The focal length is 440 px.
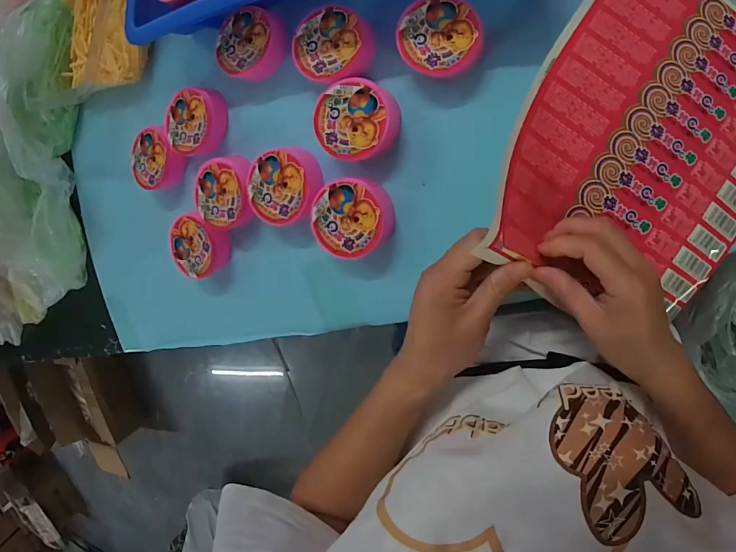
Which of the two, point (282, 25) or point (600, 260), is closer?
point (600, 260)

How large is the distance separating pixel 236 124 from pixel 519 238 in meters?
0.281

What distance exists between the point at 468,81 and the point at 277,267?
0.235 metres

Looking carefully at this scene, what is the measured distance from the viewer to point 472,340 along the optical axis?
27.7 centimetres

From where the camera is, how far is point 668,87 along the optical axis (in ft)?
0.783

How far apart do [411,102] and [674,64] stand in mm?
204

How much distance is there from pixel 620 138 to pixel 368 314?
257mm

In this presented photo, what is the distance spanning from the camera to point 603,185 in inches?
11.01

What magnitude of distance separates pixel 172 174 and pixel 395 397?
0.302 meters

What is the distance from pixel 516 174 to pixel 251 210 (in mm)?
227

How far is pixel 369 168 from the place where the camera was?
355 millimetres

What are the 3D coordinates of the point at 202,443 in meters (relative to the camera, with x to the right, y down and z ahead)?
(-0.713, 0.678, 1.636)

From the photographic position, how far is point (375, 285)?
0.384 m

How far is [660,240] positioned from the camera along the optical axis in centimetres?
28.3

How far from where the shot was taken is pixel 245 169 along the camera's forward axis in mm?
364

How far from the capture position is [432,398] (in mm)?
291

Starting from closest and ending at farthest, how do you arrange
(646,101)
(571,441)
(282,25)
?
(571,441), (646,101), (282,25)

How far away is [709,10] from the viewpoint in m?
0.200

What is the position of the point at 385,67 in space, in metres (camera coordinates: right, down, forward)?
(0.008, -0.165, 0.326)

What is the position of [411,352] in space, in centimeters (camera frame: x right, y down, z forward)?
(2.8, 5.1, 29.2)

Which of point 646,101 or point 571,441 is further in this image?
point 646,101

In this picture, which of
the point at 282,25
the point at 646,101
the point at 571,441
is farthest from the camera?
the point at 282,25
